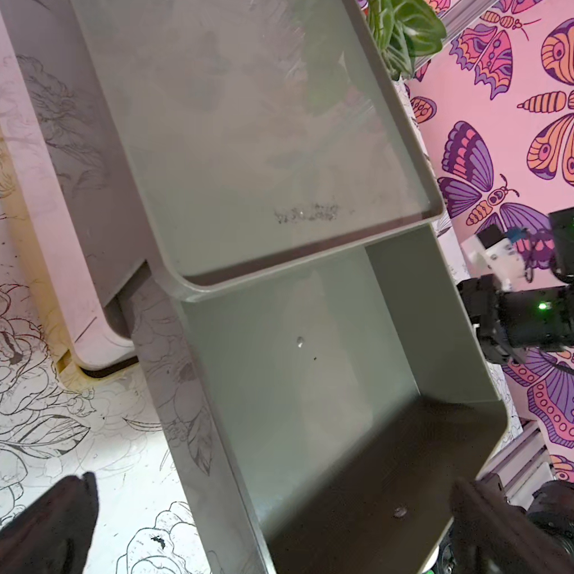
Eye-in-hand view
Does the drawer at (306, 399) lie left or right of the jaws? right
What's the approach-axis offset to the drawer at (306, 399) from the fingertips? approx. 4.0 in
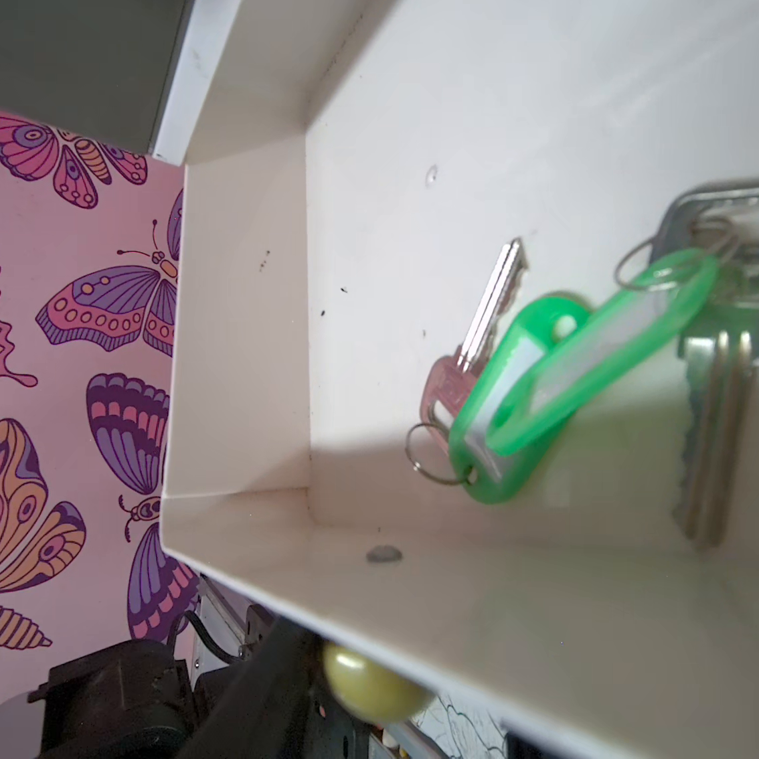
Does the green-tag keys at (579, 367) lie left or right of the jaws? right
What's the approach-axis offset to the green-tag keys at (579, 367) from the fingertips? approx. 0.7 in
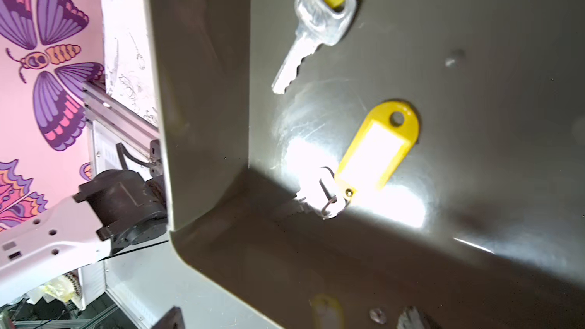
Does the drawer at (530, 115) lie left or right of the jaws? right
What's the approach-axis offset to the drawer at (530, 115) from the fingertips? approx. 1.0 in
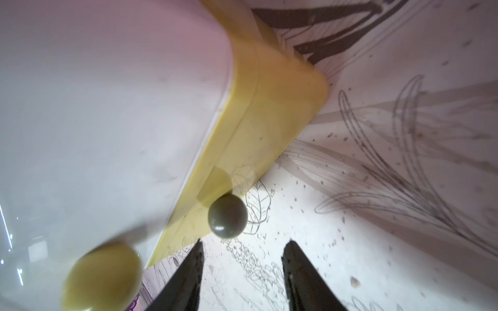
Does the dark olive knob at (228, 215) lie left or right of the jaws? left
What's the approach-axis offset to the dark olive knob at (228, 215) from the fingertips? approx. 0.9 in
